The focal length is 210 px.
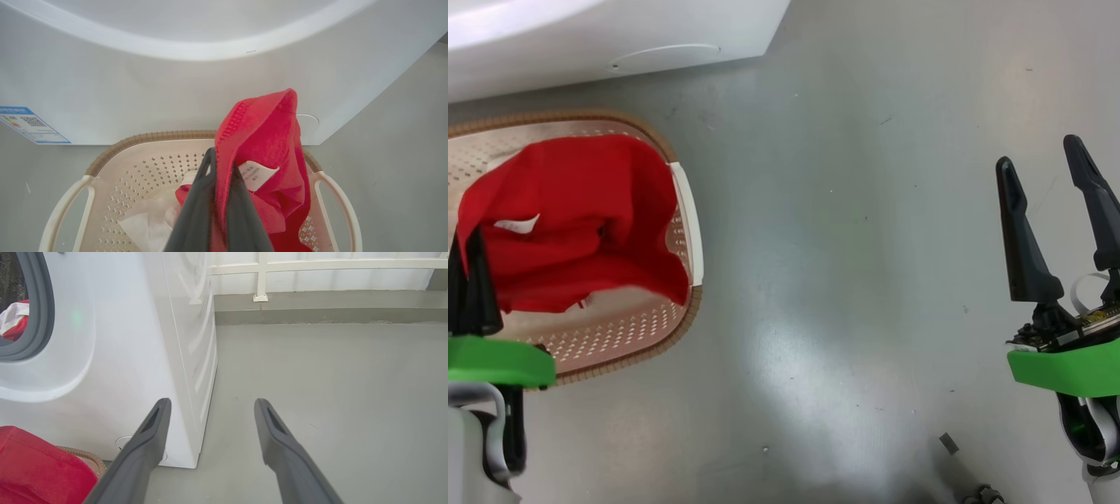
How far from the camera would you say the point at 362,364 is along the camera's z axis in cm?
74.7

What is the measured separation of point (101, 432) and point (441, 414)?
815mm

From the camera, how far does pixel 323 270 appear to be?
1091 mm

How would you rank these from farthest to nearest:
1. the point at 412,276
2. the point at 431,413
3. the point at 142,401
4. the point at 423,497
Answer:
the point at 412,276 → the point at 431,413 → the point at 423,497 → the point at 142,401

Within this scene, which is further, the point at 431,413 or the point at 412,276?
the point at 412,276

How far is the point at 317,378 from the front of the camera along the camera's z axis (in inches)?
27.51

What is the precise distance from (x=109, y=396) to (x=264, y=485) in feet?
1.13

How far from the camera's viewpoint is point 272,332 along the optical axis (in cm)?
96.4

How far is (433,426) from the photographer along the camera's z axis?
0.53 meters

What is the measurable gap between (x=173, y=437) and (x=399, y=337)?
0.97 m

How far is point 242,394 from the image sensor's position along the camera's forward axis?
651 millimetres

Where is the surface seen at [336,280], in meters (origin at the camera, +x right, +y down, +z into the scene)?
(0.562, -0.490, 1.115)

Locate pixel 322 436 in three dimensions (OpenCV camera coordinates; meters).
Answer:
(0.238, 0.141, 0.523)

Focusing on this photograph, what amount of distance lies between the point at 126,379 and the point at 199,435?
0.746ft

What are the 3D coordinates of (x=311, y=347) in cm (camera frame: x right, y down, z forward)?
(33.8, -12.1, 85.1)

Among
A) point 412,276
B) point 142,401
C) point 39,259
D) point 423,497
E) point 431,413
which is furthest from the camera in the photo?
point 412,276

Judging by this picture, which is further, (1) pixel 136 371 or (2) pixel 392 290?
(2) pixel 392 290

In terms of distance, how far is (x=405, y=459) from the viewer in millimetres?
468

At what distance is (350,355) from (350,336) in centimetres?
14.9

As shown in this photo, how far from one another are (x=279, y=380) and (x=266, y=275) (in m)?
0.69

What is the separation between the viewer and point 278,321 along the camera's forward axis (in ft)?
3.30

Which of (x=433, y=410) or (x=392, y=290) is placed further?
(x=392, y=290)

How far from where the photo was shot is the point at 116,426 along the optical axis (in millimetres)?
362
